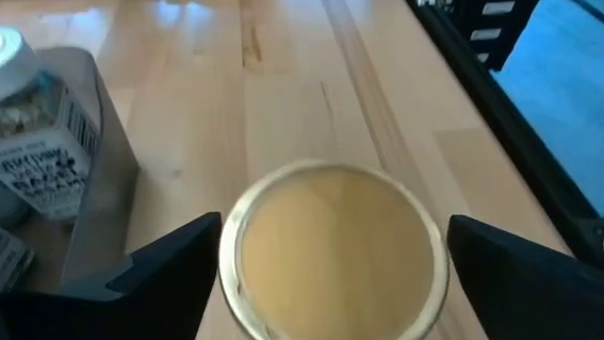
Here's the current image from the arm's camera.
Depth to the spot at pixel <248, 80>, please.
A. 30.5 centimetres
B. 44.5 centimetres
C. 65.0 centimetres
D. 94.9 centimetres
A.
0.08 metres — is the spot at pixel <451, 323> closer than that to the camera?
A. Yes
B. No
B.
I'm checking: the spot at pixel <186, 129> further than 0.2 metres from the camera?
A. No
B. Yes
B.
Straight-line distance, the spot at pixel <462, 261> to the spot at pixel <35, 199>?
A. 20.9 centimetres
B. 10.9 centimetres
A.
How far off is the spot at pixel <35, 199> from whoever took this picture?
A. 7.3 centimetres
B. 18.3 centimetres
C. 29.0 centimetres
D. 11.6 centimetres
B.
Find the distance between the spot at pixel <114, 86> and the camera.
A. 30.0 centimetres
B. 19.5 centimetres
A.
